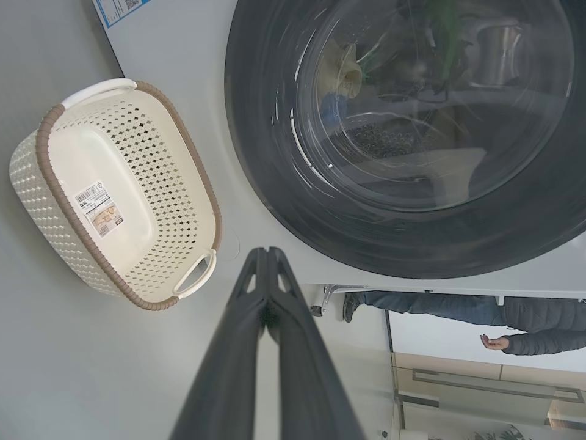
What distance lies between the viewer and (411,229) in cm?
44.8

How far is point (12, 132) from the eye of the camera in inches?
14.11

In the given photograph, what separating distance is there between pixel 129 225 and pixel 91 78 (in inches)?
10.28

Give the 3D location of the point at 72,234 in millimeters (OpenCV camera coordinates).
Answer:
(-256, 18, 322)

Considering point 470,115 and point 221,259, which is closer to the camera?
point 470,115

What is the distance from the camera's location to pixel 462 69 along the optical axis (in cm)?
39.1

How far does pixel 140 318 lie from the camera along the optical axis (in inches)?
20.81

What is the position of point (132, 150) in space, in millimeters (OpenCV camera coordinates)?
(-282, -122, 496)

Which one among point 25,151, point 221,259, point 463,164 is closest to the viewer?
point 25,151

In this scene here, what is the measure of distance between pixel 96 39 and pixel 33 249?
0.37 meters

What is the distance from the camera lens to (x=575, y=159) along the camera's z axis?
1.116ft

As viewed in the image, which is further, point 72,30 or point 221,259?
point 221,259

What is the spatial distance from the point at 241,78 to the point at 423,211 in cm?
32.4

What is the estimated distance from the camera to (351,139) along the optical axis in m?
0.47

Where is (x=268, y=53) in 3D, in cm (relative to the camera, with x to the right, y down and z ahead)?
(-3.1, -21.7, 38.1)

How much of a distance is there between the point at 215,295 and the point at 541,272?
627mm

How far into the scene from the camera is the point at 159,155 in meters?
0.50

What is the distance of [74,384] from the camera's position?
1.363 feet

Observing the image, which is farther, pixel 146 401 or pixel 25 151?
pixel 146 401

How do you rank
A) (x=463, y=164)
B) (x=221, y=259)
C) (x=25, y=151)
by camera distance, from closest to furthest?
(x=25, y=151) < (x=463, y=164) < (x=221, y=259)

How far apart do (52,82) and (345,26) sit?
43.9cm

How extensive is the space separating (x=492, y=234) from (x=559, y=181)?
91mm

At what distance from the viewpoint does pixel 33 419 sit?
1.182ft
